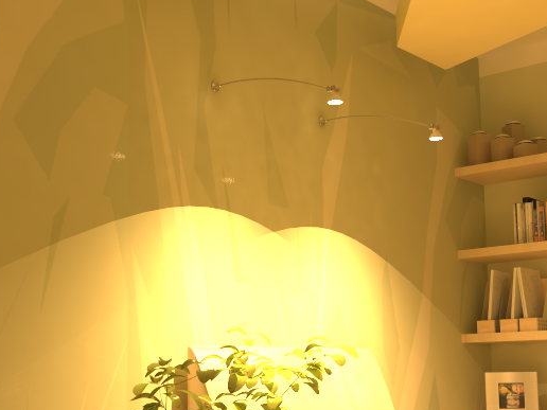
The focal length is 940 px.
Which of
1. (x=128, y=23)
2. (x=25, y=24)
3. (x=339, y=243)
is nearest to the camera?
(x=25, y=24)

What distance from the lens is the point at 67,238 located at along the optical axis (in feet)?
8.87

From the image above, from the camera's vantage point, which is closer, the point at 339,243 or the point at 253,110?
the point at 253,110

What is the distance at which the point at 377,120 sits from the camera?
409cm

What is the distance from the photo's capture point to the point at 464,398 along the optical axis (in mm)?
4386

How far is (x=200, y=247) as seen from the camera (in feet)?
10.3

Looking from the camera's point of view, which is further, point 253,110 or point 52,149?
point 253,110

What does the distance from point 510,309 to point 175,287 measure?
6.70 ft

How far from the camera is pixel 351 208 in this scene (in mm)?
3852

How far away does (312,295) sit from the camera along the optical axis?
141 inches

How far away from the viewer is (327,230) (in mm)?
3700

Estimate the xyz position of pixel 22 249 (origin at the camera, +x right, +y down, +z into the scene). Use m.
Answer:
(-0.69, 0.12, 2.58)

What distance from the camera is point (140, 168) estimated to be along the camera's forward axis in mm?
2966

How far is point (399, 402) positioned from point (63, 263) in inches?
72.0

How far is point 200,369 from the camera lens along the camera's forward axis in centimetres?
292

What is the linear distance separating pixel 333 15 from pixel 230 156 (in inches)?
37.4

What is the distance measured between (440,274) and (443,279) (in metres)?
0.03

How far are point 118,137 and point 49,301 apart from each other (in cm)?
58

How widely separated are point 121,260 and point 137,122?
45 cm

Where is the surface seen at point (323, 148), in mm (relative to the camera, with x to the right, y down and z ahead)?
(199, -221, 3754)

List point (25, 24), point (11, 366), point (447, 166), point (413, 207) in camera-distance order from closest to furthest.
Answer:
point (11, 366), point (25, 24), point (413, 207), point (447, 166)

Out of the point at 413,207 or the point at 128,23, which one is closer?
the point at 128,23

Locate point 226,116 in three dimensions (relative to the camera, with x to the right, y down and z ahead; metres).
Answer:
(-0.17, -0.31, 3.32)
